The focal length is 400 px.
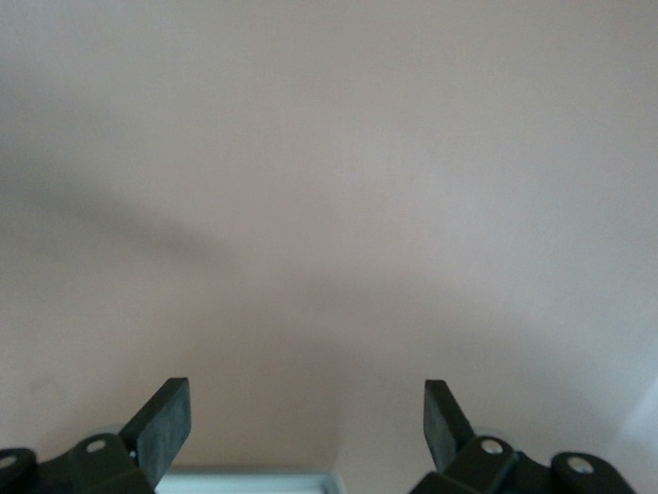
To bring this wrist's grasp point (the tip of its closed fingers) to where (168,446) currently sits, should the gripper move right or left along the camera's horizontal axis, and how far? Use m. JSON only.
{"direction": "left", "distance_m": 0.044}

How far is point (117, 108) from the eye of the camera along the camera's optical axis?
0.285 meters

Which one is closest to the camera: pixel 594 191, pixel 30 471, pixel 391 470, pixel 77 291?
pixel 30 471

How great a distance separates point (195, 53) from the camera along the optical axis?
28.7cm

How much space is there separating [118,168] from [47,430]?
227mm

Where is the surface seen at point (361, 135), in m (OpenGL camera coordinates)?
(0.024, 0.094, -0.323)

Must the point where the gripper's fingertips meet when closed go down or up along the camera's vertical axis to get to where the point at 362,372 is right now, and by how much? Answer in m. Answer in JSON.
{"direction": "down", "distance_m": 0.051}

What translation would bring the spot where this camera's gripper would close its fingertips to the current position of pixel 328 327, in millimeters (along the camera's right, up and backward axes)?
(7, -6, -193)

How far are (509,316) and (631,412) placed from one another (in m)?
0.223

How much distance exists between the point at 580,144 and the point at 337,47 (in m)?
0.239

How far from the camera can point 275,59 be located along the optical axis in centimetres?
29.8

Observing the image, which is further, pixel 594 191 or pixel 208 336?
pixel 594 191

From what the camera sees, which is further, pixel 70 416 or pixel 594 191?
pixel 594 191

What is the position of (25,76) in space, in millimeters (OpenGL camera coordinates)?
(-210, 119, -270)

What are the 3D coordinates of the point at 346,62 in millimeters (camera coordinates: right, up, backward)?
(11, 147, -308)

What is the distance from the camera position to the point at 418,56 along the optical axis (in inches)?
12.51

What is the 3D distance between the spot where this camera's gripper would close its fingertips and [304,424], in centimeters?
23.6

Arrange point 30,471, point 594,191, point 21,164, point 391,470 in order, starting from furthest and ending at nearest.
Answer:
point 391,470 → point 594,191 → point 21,164 → point 30,471

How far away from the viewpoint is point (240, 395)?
356 mm

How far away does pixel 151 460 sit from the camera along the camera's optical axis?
120 mm

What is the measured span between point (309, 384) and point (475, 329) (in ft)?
0.554

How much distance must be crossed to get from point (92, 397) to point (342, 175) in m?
0.279

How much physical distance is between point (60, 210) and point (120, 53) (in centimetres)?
12.2

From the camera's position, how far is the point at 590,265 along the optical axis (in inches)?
15.69

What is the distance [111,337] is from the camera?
12.64 inches

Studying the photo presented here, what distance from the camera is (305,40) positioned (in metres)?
0.299

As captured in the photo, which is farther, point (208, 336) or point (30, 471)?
point (208, 336)
